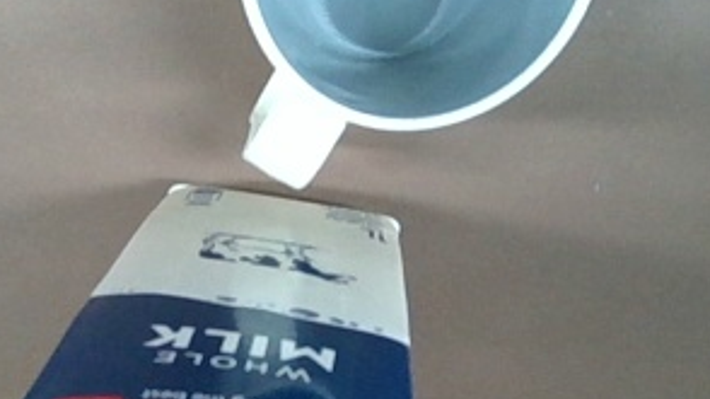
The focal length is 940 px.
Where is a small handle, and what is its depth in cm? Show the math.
Position in the image: (295, 126)
Edge pixels: (266, 170), (314, 92)
Span in pixels = sqrt((314 - 266)^2 + (170 - 92)^2) = 92 px
True span: about 2.4 cm
Depth = focal length * true span / span in pixels = 940 * 2.4 / 92 = 24.5 cm
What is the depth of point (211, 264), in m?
0.197
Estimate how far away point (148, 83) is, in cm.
31.4
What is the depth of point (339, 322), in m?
0.180
